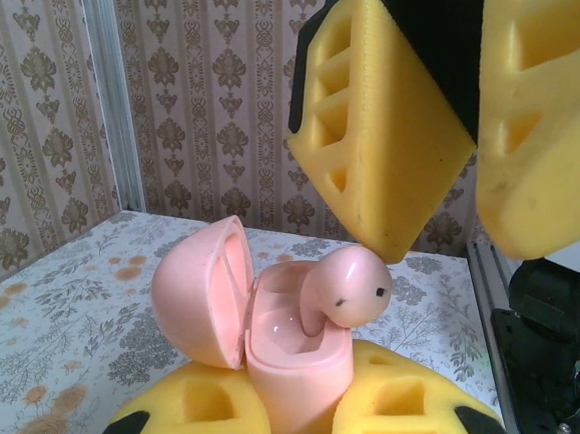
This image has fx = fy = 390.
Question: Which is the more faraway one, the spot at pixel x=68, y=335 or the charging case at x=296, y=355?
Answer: spot at pixel x=68, y=335

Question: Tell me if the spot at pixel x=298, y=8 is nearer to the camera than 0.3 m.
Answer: no

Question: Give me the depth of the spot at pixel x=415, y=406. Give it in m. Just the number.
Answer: 0.068

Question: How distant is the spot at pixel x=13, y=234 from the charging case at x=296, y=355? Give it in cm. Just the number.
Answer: 75.0

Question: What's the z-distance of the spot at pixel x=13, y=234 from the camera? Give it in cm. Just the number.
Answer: 65.5

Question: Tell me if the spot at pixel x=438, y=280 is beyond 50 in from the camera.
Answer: no

